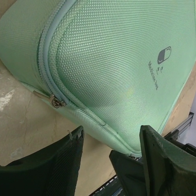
what is the distance from camera to the spot at (98, 63) minus the distance to the spot at (58, 151)
I need it in inches. Answer in a sentence.
The spot at (98, 63) is farther by 1.5 inches.
Please estimate how far the spot at (168, 51) lies from the medicine kit seen at (112, 62). I need it in inches. Tell me briefly.
About 4.3 inches.
Tell me how far into the scene the spot at (186, 97) sits, measured from the camera. I need it in inches. Tell me briefly.
26.6 inches from the camera.
From the viewpoint of this shot, is the medicine kit seen at (112, 62) under 10 inches away?
Yep.
From this vantage point, how far off is the spot at (85, 99)? I need it in inches. Tell me briefly.
Close to 5.5 inches.
What's the extra depth of the spot at (168, 51) beyond the spot at (83, 115)? I need it in inches. Tell me briefly.
by 2.7 inches
